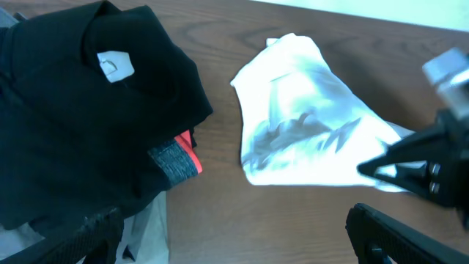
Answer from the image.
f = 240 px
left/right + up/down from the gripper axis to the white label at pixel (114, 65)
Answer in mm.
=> Left by 121 millimetres / up by 28 millimetres.
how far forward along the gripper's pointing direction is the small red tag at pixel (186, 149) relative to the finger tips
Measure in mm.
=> 183 millimetres.
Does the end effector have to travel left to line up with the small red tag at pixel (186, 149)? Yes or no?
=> Yes.
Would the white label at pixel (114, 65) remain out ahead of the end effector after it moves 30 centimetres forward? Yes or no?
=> No.
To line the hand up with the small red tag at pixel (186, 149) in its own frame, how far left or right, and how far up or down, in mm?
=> Left by 61 millimetres / down by 76 millimetres.
